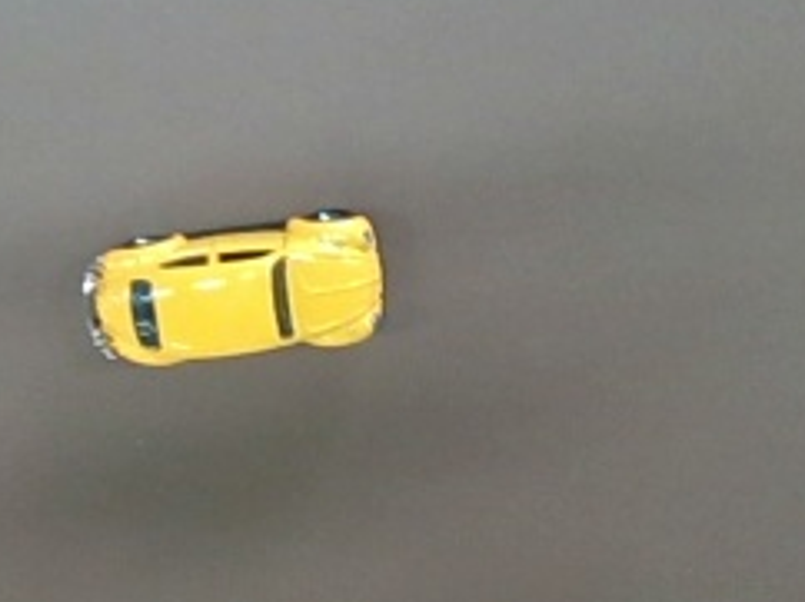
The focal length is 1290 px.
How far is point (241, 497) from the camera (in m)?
0.520
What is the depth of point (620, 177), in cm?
47.6
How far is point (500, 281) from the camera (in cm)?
49.0
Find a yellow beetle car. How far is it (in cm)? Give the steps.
Position in the image: (297, 284)
Opposite edges: (89, 305), (379, 272)
Size in pixels = sqrt((379 - 89)^2 + (305 - 272)^2) = 292 px
Actual size: about 10.7 cm
Distance = focal length * actual size / size in pixels = 1290 * 10.7 / 292 = 47.3 cm
